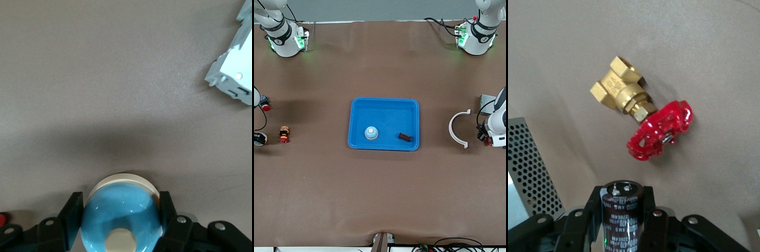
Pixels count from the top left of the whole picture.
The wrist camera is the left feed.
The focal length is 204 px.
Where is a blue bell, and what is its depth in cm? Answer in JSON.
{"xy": [120, 224], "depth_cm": 12.8}
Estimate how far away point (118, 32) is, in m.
0.161
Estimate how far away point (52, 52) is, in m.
0.165
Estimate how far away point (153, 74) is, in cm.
16.2
